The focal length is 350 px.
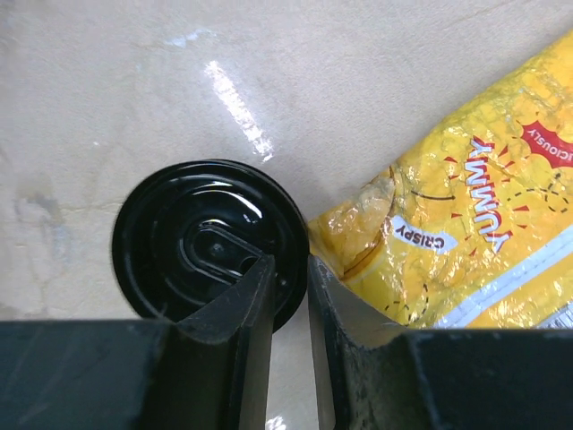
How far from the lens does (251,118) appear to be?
0.194 metres

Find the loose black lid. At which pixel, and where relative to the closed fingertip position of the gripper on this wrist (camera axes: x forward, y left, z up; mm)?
(210,237), offset (19, 38, 10)

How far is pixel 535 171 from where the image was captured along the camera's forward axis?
0.158 meters

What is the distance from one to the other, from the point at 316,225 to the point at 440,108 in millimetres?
93

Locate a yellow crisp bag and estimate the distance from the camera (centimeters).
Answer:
[448,216], 16.3 centimeters

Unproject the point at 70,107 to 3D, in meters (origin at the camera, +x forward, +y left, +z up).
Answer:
(0.199, 0.128, 0.064)

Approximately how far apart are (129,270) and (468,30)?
213 mm

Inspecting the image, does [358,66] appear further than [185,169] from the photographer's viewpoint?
Yes

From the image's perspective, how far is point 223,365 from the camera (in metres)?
0.048

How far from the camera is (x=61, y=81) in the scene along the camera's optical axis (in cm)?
20.0

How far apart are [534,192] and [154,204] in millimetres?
175

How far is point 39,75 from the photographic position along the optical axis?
0.658 feet

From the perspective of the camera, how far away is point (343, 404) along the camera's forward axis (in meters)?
0.058

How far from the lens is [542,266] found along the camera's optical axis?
6.21 inches

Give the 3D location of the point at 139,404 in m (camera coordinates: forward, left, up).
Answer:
(0.029, 0.013, -0.015)

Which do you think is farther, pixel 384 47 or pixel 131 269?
pixel 384 47

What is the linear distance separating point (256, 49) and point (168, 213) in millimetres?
102

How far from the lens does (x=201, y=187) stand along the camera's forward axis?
16.3cm
